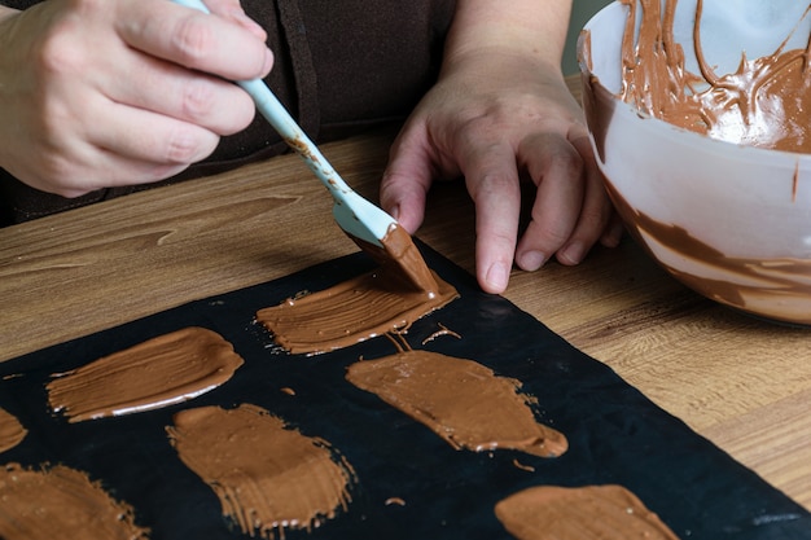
Input: Depth estimate for the melted chocolate at (457, 400), please.
Output: 66.9 cm.
Input: Compute the real length of the melted chocolate at (457, 400).
Output: 10.0 cm.
